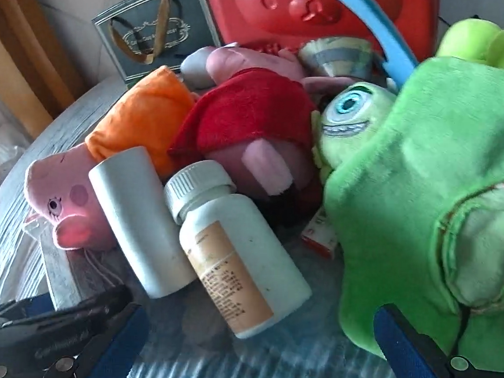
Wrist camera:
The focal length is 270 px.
**Question:** If the dark gift box at (174, 9) were shoved to the right across the picture, would it head toward the middle or the edge?
a. the middle
b. the edge
**Answer:** a

**Question:** Moving sideways, through which edge could the dark gift box at (174, 9) leave the frame only after the longer trip: left or right?
a. left
b. right
**Answer:** b

